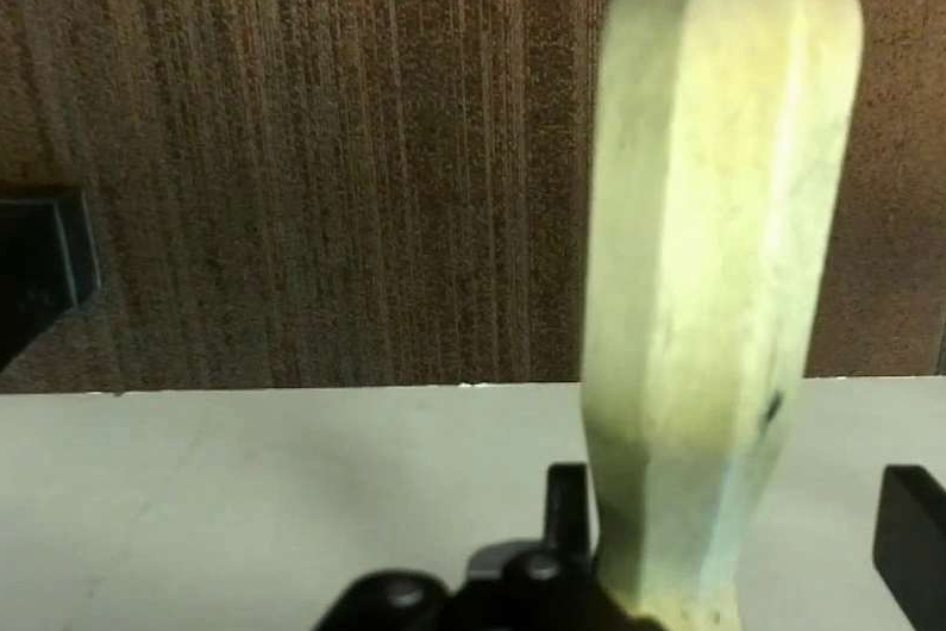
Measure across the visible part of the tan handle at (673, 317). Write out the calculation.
True span ≈ 3.3 cm
Endpoints: (587, 302), (809, 341)
Span in the image = √((809 - 587)² + (341 - 302)²) = 225 px
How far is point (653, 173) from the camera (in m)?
0.112
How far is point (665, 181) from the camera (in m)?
0.111
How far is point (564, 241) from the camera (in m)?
0.989
